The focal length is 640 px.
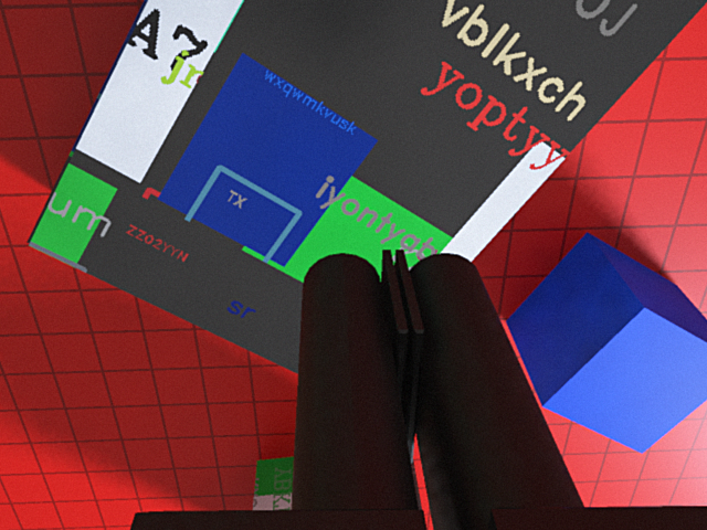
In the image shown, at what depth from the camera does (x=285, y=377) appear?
0.894 ft

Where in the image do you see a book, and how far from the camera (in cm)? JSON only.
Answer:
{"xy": [328, 140], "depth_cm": 18.2}

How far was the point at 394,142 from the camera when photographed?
0.184 m

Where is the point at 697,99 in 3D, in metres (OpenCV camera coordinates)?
(0.116, -0.056, 0.217)

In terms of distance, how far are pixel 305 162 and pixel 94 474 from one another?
0.667 ft

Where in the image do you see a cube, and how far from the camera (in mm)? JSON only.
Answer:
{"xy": [619, 346], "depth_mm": 209}

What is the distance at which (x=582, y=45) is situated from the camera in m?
0.173

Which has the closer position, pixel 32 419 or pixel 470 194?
pixel 470 194

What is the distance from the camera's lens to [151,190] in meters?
0.187

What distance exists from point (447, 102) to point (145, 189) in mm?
92

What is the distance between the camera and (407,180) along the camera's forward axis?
0.625 feet

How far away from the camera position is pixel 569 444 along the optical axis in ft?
1.000

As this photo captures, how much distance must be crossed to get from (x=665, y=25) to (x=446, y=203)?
0.244ft

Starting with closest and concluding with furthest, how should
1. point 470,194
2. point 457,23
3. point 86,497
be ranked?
point 457,23
point 470,194
point 86,497

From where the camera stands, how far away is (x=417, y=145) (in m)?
0.185

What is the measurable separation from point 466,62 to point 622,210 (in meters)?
0.101

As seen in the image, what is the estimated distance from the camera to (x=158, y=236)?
196mm

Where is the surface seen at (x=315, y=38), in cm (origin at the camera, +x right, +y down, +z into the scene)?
(-1.0, -6.0, 16.7)

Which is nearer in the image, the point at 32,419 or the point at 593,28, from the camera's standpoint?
the point at 593,28
